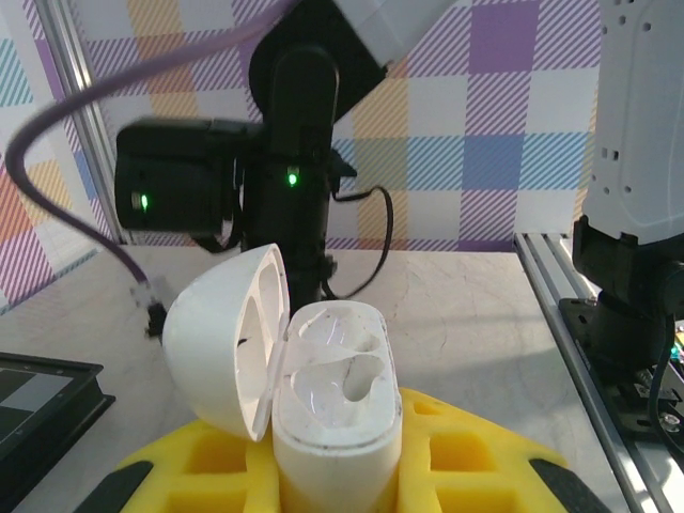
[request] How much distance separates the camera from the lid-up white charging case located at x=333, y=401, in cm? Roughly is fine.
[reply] about 7cm
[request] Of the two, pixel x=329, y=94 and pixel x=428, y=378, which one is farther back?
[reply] pixel x=428, y=378
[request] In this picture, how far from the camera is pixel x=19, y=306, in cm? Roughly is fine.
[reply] about 59cm
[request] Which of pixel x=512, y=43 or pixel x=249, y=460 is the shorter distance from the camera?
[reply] pixel x=249, y=460
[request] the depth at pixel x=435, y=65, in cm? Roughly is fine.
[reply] about 61cm
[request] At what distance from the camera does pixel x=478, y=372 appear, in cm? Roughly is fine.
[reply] about 41cm
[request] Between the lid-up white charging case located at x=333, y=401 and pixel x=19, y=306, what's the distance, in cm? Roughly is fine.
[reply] about 70cm
